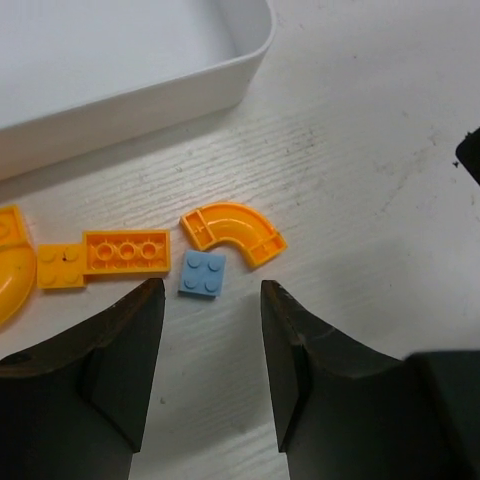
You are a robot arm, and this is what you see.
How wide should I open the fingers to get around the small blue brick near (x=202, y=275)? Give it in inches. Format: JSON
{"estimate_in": 0.6}
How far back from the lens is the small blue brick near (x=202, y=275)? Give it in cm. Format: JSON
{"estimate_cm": 15.1}
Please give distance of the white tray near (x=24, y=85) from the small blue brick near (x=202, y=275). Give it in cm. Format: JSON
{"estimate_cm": 10.3}
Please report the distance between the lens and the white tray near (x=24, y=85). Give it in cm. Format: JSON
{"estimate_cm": 15.3}
